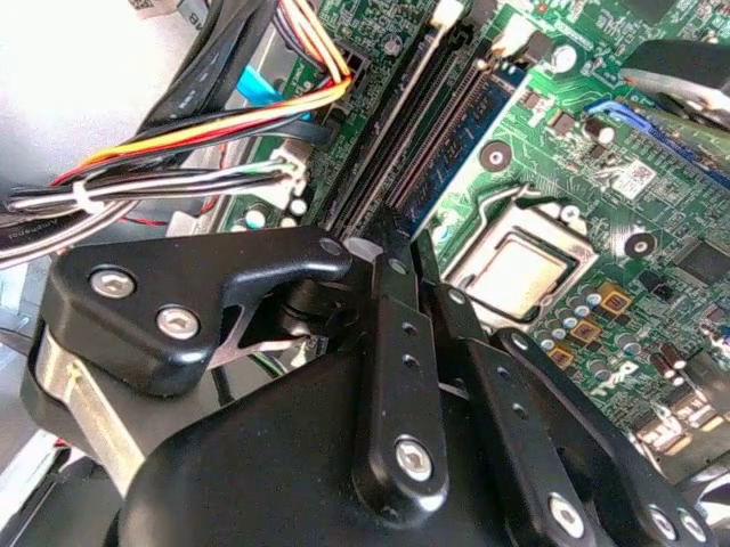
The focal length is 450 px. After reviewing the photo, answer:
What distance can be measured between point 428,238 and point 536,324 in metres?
0.080

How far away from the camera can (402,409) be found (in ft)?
0.245

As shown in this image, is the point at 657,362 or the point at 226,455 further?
the point at 657,362

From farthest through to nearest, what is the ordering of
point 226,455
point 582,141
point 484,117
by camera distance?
1. point 582,141
2. point 484,117
3. point 226,455

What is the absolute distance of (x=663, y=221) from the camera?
18.2cm

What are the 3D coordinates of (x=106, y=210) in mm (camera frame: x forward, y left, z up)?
(134, 77, 18)

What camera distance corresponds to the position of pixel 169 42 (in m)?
0.170

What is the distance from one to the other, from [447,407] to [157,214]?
0.166m

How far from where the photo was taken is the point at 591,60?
15.2cm

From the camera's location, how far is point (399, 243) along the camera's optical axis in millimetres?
145

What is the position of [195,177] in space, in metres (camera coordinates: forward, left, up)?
(0.130, 0.048, 0.027)

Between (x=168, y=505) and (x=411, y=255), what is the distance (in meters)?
0.102

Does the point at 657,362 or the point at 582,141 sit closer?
the point at 582,141

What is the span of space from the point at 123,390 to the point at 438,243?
140 millimetres

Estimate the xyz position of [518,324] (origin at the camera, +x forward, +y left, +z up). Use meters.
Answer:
(0.203, -0.070, -0.025)

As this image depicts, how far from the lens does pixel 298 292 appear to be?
114 millimetres

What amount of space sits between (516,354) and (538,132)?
9.1cm

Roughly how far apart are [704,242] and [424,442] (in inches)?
7.03

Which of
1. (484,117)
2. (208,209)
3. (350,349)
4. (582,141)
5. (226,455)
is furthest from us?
(208,209)

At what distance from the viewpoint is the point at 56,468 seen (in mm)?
176

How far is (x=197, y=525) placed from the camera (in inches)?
2.05

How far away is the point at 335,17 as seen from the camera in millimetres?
148

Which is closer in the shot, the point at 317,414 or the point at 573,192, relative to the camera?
the point at 317,414
